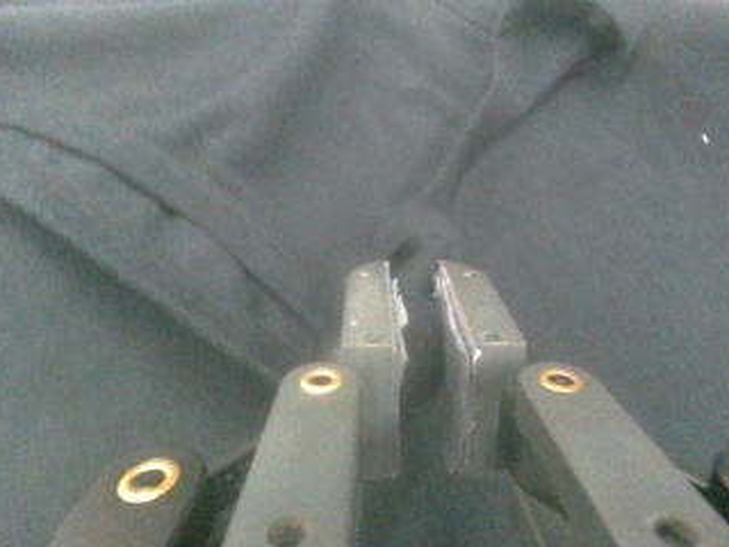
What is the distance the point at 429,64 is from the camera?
8.09 inches

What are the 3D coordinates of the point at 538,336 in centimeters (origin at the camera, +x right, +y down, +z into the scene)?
(5.1, 1.9, 14.6)

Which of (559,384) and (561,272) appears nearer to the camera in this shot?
(559,384)

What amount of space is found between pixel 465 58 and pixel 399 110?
0.046m

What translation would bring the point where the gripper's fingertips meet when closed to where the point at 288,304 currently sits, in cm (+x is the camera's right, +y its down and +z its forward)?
(-3.1, 0.1, 2.1)

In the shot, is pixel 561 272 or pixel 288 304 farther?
pixel 561 272

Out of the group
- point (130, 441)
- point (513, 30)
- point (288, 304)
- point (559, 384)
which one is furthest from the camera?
point (513, 30)

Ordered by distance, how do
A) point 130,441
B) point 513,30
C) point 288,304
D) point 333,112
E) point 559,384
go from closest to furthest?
point 559,384 < point 130,441 < point 288,304 < point 333,112 < point 513,30

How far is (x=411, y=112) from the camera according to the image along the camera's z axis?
0.190m

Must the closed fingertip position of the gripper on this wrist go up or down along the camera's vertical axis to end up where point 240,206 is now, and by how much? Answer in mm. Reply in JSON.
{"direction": "up", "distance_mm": 28}

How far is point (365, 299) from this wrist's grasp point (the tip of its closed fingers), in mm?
23

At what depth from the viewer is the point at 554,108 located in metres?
0.203

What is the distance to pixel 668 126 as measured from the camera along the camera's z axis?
0.678 feet

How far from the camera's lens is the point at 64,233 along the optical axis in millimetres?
132

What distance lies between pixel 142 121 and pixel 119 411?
0.331 feet

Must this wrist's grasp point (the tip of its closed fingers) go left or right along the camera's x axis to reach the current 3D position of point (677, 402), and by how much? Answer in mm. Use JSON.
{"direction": "right", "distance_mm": 78}

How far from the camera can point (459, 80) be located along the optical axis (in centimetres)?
20.2

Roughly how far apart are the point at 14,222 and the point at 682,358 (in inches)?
7.78

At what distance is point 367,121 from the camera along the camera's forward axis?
18.6 cm

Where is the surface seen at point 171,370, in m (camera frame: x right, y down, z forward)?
(-0.046, 0.023, 0.117)

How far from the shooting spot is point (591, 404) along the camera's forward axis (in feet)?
0.211

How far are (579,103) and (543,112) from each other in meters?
0.019

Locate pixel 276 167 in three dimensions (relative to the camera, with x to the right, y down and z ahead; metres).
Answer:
(-0.030, -0.036, 0.168)

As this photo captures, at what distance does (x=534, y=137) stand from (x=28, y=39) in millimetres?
189

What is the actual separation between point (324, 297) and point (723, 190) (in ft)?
0.542

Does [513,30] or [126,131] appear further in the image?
[513,30]

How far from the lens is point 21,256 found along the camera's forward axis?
0.425ft
